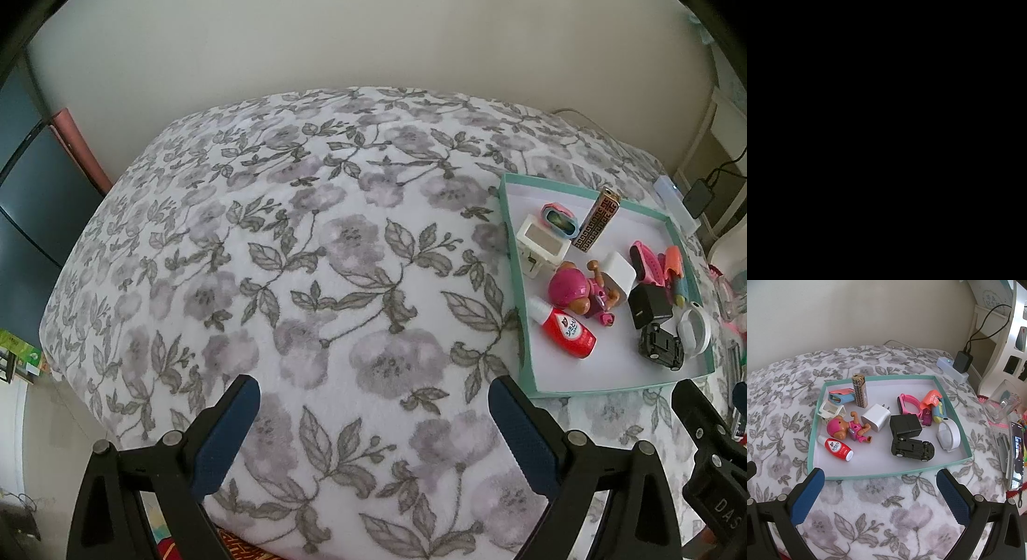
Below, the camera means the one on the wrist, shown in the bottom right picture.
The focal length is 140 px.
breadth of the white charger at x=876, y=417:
42 millimetres
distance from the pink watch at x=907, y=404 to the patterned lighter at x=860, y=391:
112 millimetres
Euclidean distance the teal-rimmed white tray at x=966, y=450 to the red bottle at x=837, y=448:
238 millimetres
